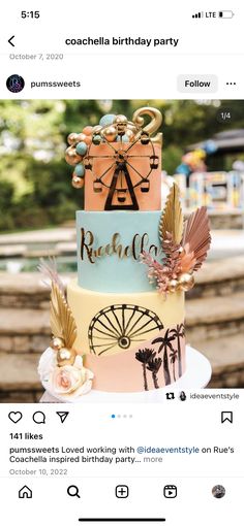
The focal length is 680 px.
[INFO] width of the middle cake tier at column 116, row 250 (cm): 15.7
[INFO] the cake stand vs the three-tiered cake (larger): three-tiered cake
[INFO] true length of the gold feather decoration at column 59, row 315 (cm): 18.4
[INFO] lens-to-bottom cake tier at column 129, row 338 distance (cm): 113.0
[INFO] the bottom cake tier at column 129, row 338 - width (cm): 22.1
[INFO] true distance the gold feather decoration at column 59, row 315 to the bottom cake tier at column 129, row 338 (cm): 13.0
